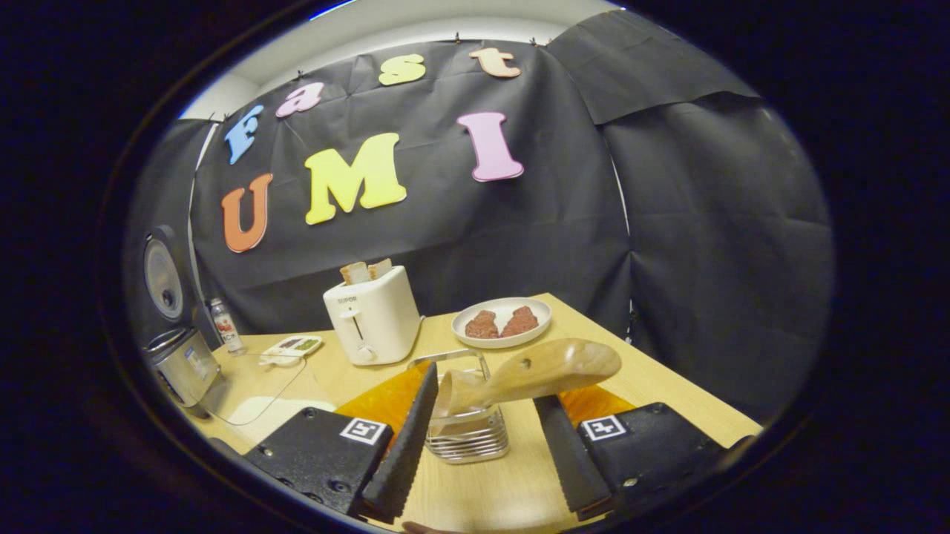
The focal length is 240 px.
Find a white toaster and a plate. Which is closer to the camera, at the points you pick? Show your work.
White toaster: pixel (371, 306), depth ≈ 37.7 cm
Plate: pixel (502, 306), depth ≈ 56.1 cm
Compare the depths: 37.7 < 56.1
Closer: white toaster
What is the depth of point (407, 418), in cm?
8.4
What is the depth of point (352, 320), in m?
0.365
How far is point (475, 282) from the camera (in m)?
0.745
